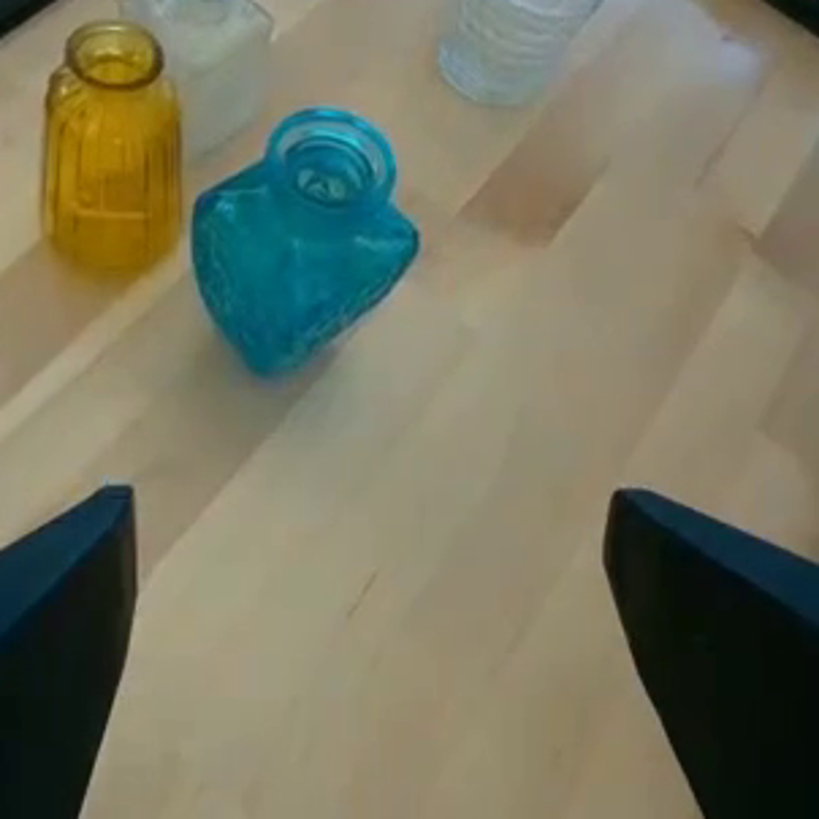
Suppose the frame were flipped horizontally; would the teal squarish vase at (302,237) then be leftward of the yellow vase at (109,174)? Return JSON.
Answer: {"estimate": "yes"}
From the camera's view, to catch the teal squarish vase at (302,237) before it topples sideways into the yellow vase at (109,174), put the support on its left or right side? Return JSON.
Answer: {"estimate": "left"}
